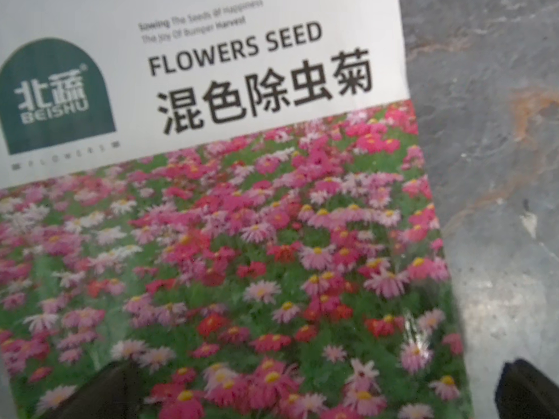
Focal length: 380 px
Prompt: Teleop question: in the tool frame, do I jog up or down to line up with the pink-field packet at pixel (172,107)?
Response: up

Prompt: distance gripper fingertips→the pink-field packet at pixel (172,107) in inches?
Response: around 2.8 inches

